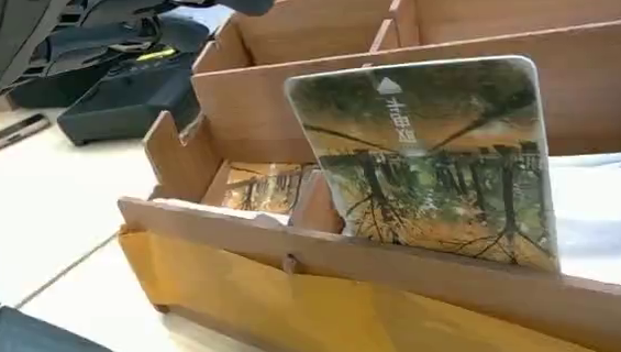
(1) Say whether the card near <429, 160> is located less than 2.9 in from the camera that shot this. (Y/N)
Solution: N
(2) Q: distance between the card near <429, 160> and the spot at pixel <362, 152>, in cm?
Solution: about 1.6 cm
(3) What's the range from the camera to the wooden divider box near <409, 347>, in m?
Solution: about 0.151 m
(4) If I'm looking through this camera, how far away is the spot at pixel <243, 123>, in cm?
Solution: about 24.2 cm
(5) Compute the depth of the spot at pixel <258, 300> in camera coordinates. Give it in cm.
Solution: about 18.4 cm
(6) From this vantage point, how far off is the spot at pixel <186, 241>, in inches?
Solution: about 7.6 in
